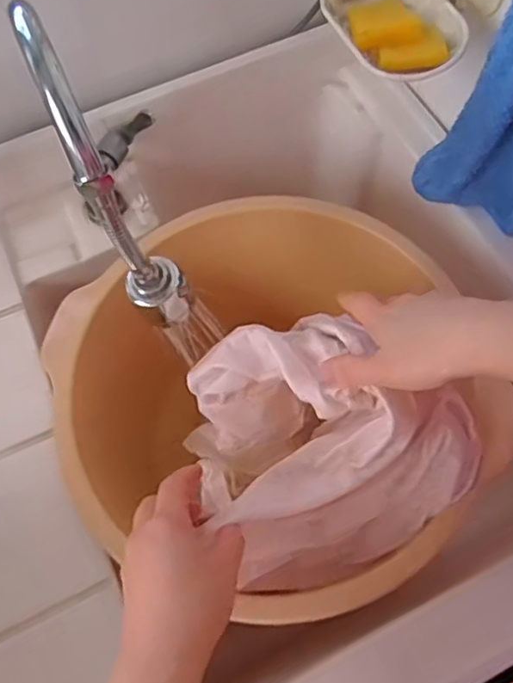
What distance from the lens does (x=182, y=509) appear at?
0.416 meters

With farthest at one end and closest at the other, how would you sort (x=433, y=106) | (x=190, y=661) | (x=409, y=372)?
(x=433, y=106)
(x=409, y=372)
(x=190, y=661)

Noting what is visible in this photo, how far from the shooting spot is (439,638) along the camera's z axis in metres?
0.520

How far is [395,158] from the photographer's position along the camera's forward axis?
671 mm

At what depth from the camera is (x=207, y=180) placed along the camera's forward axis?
0.757m

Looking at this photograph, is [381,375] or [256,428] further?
[256,428]

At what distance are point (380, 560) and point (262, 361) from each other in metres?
0.186

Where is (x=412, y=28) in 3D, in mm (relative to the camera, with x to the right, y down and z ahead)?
(133, -267, 498)

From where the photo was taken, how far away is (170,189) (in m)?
0.741

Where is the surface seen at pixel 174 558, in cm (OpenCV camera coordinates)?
(-4.9, 12.8, 38.0)

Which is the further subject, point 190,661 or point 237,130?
point 237,130

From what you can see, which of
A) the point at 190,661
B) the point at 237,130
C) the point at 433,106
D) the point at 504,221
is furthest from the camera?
the point at 237,130

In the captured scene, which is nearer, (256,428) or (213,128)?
(256,428)

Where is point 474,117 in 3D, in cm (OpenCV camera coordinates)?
(18.9, -19.4, 51.1)

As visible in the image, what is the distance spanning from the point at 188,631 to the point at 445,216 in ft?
1.529

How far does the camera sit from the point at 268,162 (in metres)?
0.763

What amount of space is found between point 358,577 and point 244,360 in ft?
0.630

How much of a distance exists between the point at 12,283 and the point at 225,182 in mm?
291

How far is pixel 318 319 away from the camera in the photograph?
0.508 meters

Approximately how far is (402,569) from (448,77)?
49.1cm

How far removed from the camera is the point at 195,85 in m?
0.698

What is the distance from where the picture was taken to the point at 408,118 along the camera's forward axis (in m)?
0.660

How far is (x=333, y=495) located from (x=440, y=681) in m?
0.183
